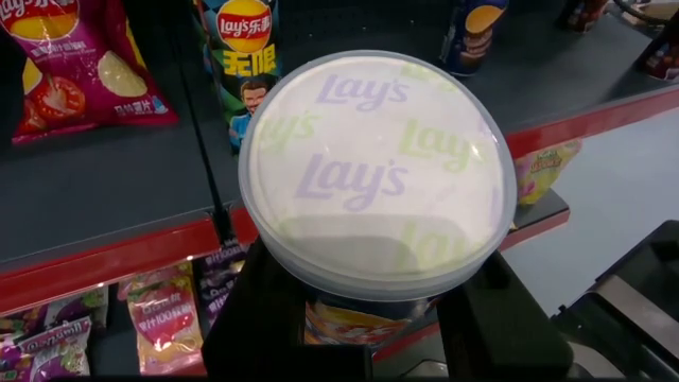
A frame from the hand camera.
Give me the range from the camera to the spot at pixel (120, 41). Give it in millimeters. No need to be exact. Just the number.

383

What is the distance between the spot at pixel (302, 34) and the spot at pixel (58, 202), measured point to point? Give it in millimeters. No need to be exact. Just the number.

405

What's the distance from my viewpoint to the spot at pixel (302, 34)? Give it in millimeters. No need to be exact. Just the number.

551

